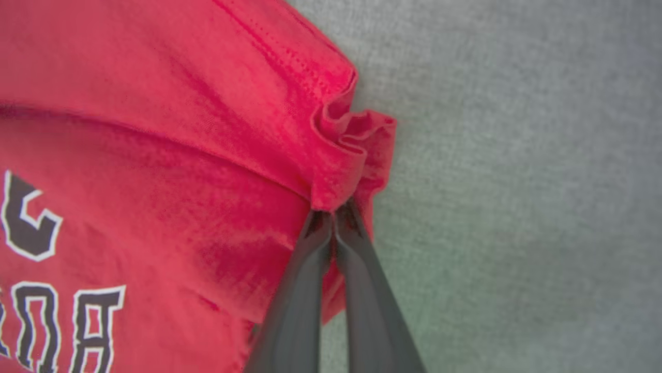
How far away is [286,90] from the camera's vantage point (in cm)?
9.2

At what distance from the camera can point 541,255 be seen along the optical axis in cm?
10.2

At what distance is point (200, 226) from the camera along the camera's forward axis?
0.326ft

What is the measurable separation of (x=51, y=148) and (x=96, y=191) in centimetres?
2.5

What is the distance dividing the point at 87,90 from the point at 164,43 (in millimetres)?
35

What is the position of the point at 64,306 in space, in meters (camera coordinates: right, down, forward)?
(-0.125, 0.058, 0.112)

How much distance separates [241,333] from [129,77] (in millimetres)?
111

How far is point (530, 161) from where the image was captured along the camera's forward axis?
0.096 metres

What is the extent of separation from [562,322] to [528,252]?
4.0cm

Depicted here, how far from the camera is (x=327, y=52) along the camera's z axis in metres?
0.090

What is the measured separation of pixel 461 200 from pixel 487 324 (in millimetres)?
58

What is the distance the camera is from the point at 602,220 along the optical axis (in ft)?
0.325

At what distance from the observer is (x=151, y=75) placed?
0.092 m

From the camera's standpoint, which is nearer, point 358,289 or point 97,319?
point 358,289

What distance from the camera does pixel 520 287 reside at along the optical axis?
10.4 cm

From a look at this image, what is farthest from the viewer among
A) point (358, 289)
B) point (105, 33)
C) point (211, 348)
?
point (211, 348)

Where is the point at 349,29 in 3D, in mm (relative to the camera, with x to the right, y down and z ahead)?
(7, -57, 92)

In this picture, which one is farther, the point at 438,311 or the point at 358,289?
the point at 438,311

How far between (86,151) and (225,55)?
0.068 m

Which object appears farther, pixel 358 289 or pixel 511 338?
pixel 511 338

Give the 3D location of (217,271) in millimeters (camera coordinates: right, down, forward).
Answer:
(-45, 35, 101)

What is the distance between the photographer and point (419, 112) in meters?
0.095

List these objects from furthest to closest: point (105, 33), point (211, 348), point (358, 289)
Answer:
1. point (211, 348)
2. point (105, 33)
3. point (358, 289)
